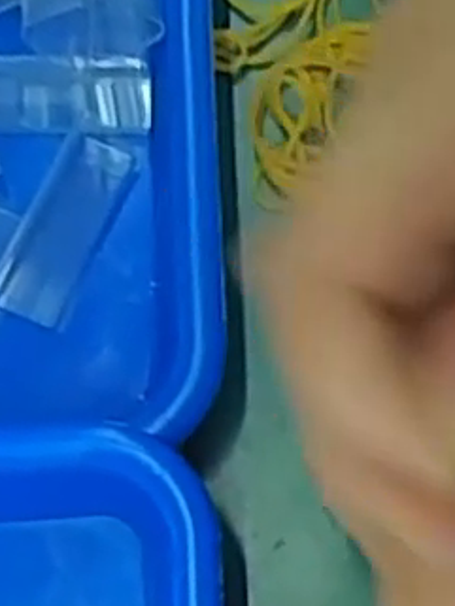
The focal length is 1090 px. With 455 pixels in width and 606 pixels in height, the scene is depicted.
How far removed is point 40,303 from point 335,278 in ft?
0.534

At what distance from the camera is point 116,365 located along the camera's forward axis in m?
0.291

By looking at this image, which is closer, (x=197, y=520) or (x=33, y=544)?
(x=197, y=520)

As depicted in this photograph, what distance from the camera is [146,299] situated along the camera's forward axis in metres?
0.297

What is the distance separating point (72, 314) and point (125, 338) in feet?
0.053

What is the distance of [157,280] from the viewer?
29.7cm

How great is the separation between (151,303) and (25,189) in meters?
0.050

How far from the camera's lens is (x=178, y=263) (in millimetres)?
296

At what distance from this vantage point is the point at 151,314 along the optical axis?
294 millimetres

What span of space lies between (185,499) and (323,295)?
0.110 m

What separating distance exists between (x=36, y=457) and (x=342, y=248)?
129 millimetres

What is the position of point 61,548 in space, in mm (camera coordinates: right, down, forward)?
(-42, 62, 273)

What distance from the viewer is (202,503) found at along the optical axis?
9.78 inches

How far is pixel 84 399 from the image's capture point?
0.947 ft

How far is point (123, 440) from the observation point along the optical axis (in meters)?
0.256

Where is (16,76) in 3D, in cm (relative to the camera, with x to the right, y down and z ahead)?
(-5.6, -6.0, 31.3)

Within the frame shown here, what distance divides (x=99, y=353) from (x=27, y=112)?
0.072 metres

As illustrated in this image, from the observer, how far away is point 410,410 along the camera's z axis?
150 mm

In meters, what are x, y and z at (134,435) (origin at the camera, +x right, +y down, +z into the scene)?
(-0.022, 0.031, 0.257)
